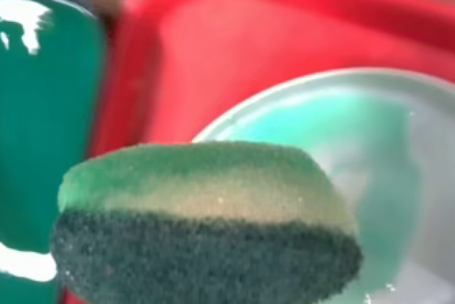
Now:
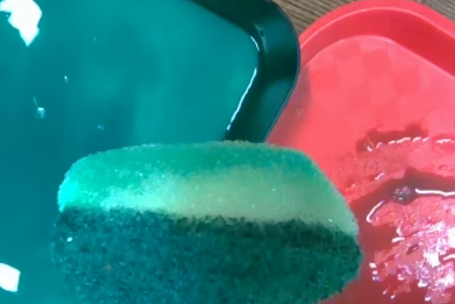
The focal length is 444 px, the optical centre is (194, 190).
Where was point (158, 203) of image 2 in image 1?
moved
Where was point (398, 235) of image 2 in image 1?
hidden
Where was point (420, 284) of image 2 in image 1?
hidden
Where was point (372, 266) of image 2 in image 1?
hidden
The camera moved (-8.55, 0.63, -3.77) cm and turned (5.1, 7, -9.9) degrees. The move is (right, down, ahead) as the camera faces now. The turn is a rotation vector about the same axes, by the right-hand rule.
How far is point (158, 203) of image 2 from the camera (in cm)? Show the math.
In image 1: it moved, so can't triangulate
Depth ≈ 6.3 cm
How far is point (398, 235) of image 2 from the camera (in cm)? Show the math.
In image 1: hidden, so can't triangulate
Depth ≈ 23.1 cm
